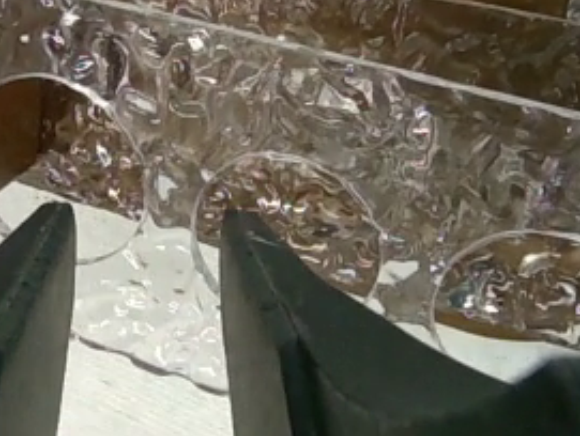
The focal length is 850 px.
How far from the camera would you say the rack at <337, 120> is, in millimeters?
142 millimeters
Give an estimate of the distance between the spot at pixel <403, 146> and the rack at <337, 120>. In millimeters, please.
11 millimeters
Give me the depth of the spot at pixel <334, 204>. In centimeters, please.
14.9 centimeters
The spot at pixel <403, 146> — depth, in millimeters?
141 millimeters
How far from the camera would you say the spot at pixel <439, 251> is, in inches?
5.9 inches
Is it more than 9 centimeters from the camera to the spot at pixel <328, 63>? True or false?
True
